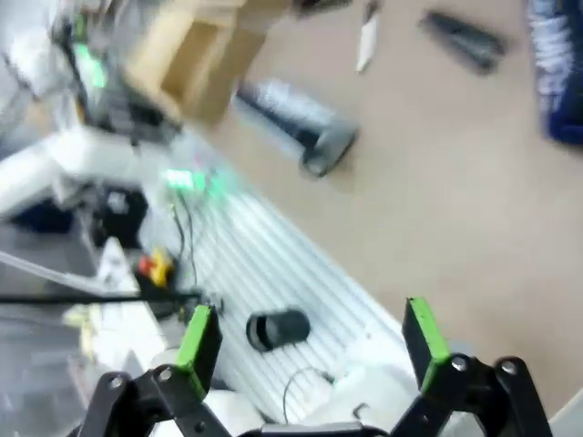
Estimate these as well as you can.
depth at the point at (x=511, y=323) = 30.6 cm
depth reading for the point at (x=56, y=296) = 44.2 cm
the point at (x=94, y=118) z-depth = 197.9 cm
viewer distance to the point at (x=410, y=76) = 39.9 cm
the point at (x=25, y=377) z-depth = 185.1 cm
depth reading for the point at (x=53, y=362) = 214.8 cm
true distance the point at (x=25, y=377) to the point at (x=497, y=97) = 317.2 cm
